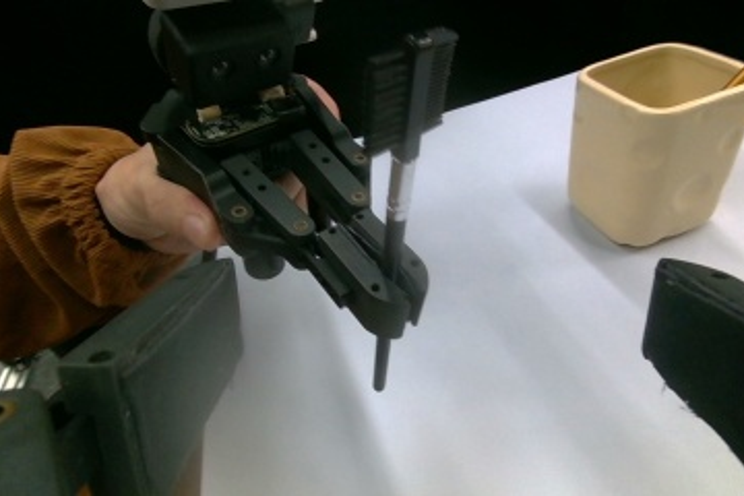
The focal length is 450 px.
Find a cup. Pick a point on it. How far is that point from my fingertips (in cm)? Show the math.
Where the fingertips would meet: pixel (437, 272), depth: about 11.2 cm
Cup: pixel (660, 120), depth: about 24.8 cm
Ahead = object depth - fingertip depth = 24.8 - 11.2 = 13.6 cm
Right of the fingertips: about 13.5 cm
Down from the fingertips: about -7.6 cm
Distance = sqrt(ahead^2 + right^2 + down^2) = sqrt(13.6^2 + 13.5^2 + (-7.6)^2) = 20.6 cm
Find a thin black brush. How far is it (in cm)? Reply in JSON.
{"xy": [408, 73], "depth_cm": 10.2}
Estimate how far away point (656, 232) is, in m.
0.306
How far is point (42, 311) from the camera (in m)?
0.279
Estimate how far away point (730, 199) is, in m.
0.339
